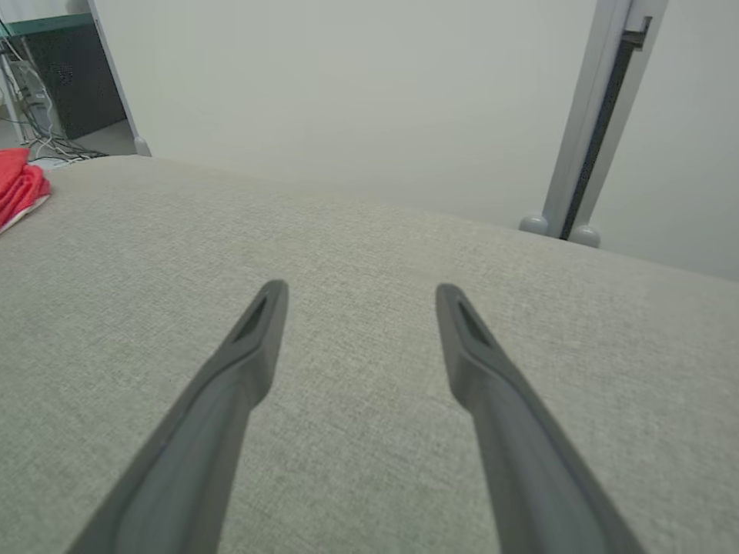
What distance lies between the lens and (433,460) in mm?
145

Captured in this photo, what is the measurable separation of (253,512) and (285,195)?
0.976 ft

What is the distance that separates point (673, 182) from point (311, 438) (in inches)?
21.21

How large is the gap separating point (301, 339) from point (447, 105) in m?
0.472

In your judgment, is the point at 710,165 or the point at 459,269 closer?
the point at 459,269

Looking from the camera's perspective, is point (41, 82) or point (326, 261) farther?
point (41, 82)

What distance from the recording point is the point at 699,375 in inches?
7.02

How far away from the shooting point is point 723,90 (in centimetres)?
39.1

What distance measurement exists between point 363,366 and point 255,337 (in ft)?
0.345

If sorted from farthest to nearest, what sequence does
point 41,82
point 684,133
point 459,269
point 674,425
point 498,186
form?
point 41,82
point 498,186
point 684,133
point 459,269
point 674,425

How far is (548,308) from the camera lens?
219 mm

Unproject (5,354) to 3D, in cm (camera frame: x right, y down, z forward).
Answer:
(-19.5, 4.2, 19.3)

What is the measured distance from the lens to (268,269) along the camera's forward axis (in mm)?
249

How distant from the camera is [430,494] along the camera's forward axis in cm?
13.5

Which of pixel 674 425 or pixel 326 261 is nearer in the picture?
pixel 674 425

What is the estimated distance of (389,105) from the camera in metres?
0.589

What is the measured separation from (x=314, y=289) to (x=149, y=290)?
0.341 ft

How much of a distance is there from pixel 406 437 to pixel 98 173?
0.479 m

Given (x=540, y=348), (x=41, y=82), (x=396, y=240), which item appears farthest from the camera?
(x=41, y=82)

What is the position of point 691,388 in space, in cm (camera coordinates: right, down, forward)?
(14.9, 5.2, 17.1)

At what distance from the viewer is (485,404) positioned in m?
0.075

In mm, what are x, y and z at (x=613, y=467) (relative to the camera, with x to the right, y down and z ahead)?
(93, 73, 142)

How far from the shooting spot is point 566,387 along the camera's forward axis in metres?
0.172
